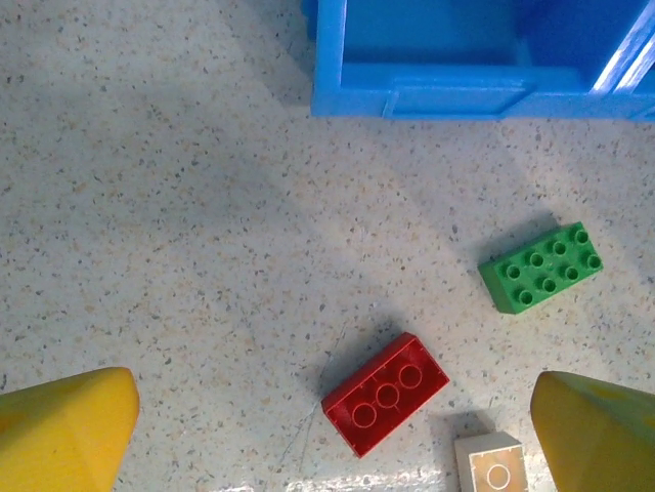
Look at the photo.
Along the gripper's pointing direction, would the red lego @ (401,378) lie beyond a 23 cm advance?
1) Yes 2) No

2)

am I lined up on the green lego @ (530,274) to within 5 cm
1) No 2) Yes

1)

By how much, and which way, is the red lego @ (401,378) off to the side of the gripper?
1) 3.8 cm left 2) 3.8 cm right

2)

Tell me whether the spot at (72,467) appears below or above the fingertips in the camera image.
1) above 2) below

2)

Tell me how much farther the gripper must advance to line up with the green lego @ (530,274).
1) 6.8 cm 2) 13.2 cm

2)

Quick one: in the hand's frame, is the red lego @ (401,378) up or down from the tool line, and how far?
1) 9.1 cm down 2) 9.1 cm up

1)

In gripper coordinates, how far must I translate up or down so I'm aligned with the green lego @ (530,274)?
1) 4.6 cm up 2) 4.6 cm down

2)

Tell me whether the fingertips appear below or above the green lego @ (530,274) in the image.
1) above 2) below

2)

